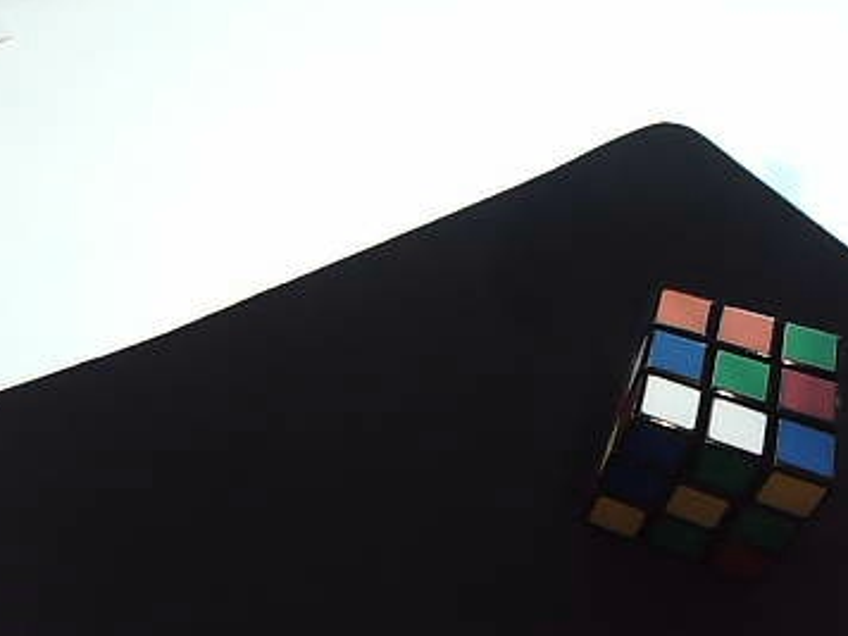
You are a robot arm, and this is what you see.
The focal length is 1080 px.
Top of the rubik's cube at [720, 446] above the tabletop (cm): 6.2
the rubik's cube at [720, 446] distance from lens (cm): 30.0
